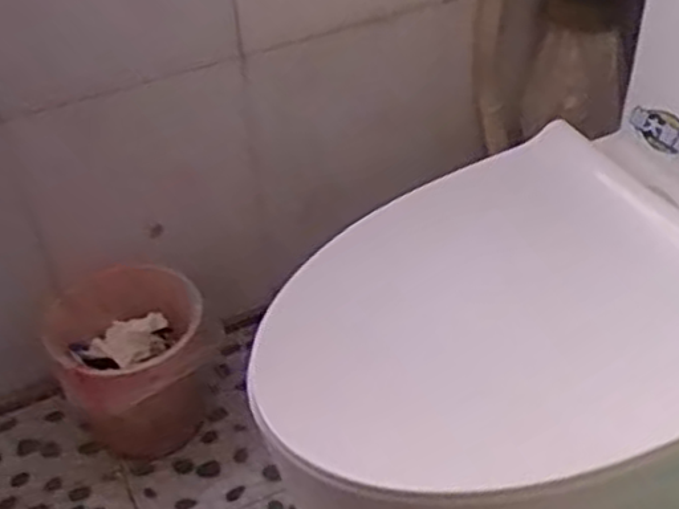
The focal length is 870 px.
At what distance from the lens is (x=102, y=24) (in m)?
1.061

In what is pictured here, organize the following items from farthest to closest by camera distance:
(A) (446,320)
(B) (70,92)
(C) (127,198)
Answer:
(C) (127,198) > (B) (70,92) > (A) (446,320)

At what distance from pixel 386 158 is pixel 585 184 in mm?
464

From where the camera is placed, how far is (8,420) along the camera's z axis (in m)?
1.277

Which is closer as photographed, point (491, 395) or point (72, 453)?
point (491, 395)

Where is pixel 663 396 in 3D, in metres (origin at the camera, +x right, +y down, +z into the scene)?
(0.338, 0.149, 0.916)

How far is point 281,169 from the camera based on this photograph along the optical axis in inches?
51.04

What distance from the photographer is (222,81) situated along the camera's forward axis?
3.833 feet

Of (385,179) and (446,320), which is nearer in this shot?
(446,320)

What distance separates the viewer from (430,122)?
1.330 meters

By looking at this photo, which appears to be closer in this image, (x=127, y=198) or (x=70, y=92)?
(x=70, y=92)

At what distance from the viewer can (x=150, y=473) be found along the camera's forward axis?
1198 mm

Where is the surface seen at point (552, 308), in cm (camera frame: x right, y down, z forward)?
(23.0, 5.8, 94.6)

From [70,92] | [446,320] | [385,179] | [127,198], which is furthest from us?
[385,179]

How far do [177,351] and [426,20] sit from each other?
57.3 centimetres

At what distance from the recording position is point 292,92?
4.041 feet

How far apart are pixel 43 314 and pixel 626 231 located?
794 mm

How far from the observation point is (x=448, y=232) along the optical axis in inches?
36.41

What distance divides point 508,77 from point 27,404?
2.813 ft

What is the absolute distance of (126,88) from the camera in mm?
1130

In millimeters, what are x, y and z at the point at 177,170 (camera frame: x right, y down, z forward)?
(-232, -120, 1247)

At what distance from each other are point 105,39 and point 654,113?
65.1cm

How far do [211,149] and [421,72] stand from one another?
0.325 m
